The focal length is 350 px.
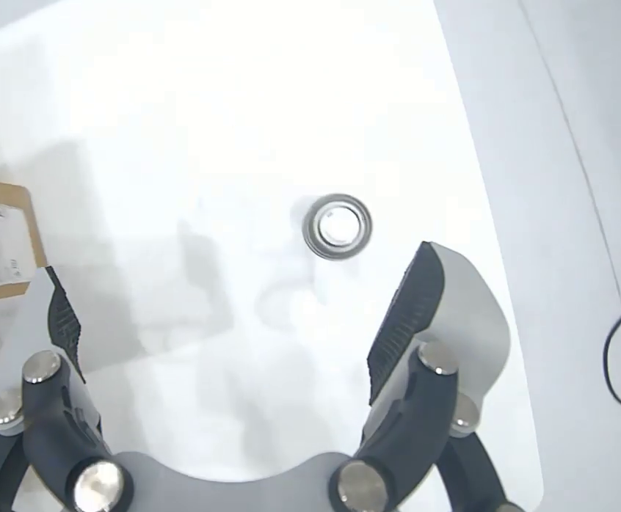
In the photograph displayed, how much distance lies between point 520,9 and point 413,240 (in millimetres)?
897

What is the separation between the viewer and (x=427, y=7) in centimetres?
30.1

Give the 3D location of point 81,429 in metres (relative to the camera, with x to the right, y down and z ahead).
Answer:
(-0.044, 0.034, 0.064)

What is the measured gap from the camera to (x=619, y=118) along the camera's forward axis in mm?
875

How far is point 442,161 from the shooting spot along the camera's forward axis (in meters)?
0.31

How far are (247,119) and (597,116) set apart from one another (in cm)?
94.0

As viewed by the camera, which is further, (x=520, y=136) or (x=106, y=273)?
(x=520, y=136)

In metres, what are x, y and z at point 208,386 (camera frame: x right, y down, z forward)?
(-0.096, 0.125, 0.332)

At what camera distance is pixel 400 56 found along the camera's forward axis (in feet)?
1.00

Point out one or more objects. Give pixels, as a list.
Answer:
- can (338,226)

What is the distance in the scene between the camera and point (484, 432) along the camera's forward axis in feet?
1.09

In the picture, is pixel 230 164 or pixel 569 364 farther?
pixel 569 364

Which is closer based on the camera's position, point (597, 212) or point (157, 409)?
point (157, 409)

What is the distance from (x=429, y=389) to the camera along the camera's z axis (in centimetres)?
7.5

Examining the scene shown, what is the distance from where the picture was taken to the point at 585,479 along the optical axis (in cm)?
95.1

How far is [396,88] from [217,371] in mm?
299

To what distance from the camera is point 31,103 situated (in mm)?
302

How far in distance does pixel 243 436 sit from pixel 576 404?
3.029 feet
